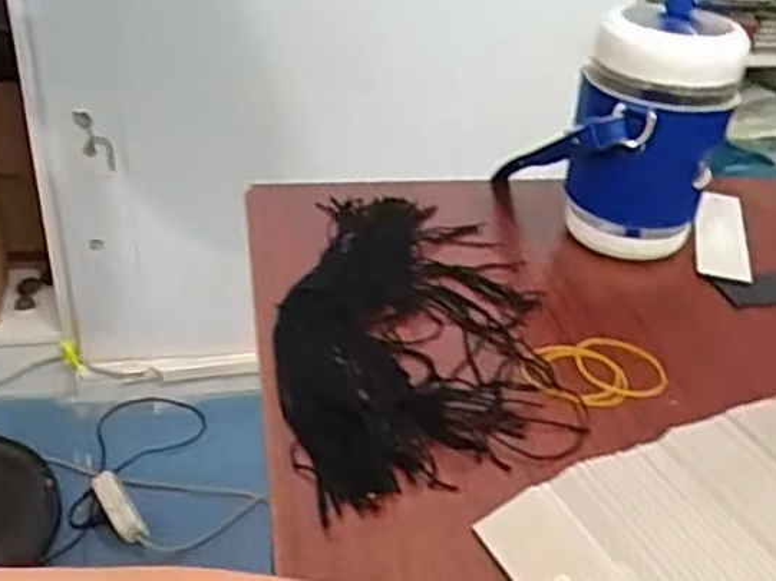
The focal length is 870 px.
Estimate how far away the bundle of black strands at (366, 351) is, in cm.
48.1
